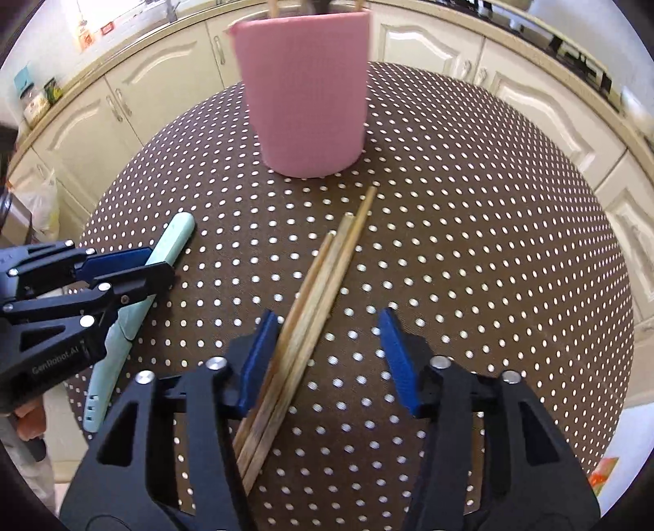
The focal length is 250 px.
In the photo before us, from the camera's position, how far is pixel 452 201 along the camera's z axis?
158mm

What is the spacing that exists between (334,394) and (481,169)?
0.194m

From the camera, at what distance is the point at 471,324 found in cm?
12.1

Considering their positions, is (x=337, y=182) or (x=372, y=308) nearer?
(x=372, y=308)

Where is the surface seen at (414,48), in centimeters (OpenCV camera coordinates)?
(25.1, -59.5, 52.3)

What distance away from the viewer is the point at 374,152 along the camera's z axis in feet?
0.594

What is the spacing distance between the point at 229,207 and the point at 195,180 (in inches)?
1.94

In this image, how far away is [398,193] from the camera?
0.533ft

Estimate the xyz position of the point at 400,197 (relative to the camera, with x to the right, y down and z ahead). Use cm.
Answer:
(4.8, -3.7, 16.1)

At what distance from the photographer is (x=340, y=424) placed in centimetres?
10.2

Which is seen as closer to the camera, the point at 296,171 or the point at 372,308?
the point at 372,308

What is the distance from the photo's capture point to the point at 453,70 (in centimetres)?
47.8

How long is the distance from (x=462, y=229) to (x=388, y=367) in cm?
9.8

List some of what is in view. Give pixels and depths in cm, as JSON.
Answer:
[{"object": "tall pink cylindrical utensil holder", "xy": [307, 94], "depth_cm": 11.2}]

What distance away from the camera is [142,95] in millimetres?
617

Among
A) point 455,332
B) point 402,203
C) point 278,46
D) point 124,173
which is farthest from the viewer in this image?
point 124,173

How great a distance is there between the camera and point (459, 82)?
24.7 centimetres

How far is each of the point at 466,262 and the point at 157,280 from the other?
0.605 feet
